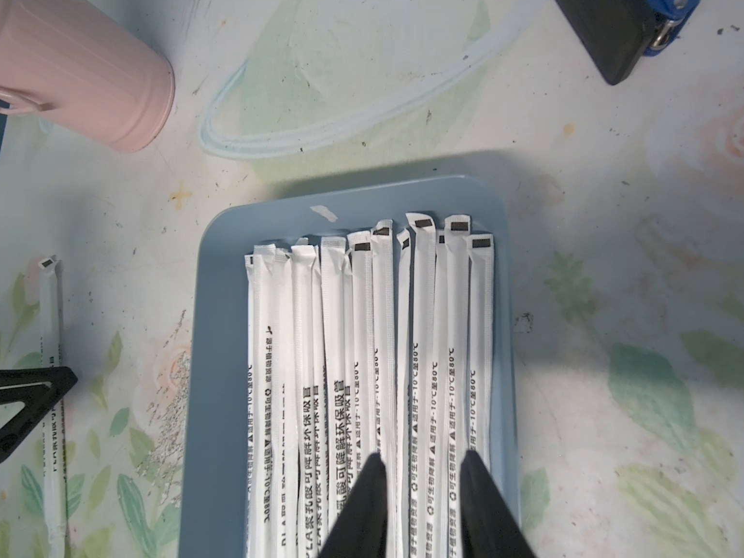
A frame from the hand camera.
I want to know the distance between the gripper fingertips and the pink cup. Measure in centimeters. Just the number.
=> 33.1
